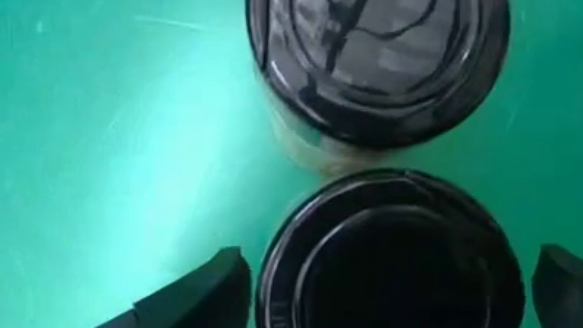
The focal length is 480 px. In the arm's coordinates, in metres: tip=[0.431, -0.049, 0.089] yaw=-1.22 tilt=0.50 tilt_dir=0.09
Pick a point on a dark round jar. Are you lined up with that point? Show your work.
Dark round jar: at (390, 297)
Where the gripper would land: (391, 271)
Offset right in the picture: about -0.008 m
Offset up in the picture: about -0.002 m
Picture right, in the arm's axes = (cos(yaw), sin(yaw)) = (cos(-1.22), sin(-1.22)) = (0.344, -0.939)
Picture up, in the arm's axes = (-sin(yaw), cos(yaw)) = (0.939, 0.344)
Move = offset right * picture right + offset up * picture up = -0.008 * (0.344, -0.939) + (-0.002) * (0.939, 0.344) = (-0.005, 0.007) m
Target = tip + move = (0.431, -0.049) + (-0.005, 0.007) = (0.426, -0.042) m
Distance to move = sqrt((-0.005)^2 + 0.007^2) = 0.009 m
Lined up (within 0.02 m)? 0.009 < 0.02, so yes
